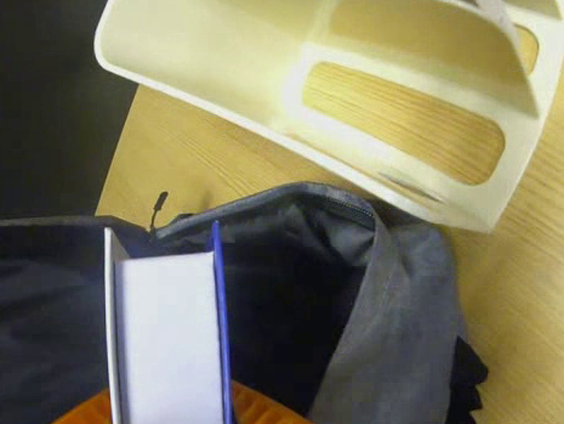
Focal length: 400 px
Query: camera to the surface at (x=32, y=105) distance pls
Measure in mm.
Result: ~441 millimeters
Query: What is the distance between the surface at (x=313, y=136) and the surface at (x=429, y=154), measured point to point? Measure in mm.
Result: ~105 millimeters
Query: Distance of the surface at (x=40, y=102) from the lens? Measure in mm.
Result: ~449 millimeters
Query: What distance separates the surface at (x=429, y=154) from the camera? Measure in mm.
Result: ~266 millimeters
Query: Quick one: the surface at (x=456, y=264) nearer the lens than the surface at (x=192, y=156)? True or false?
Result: true
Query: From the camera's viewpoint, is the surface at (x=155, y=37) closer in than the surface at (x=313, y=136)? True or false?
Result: true
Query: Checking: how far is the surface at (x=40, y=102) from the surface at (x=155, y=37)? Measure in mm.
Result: ~326 millimeters
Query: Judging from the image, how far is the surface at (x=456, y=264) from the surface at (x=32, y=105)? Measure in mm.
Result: ~544 millimeters
